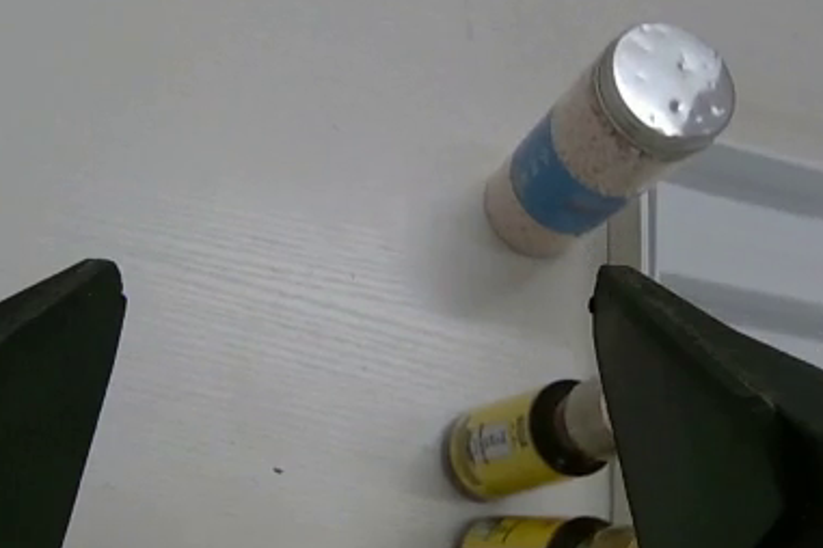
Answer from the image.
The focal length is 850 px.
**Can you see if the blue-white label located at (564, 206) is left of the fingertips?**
No

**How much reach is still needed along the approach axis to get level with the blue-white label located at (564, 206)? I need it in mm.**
170 mm

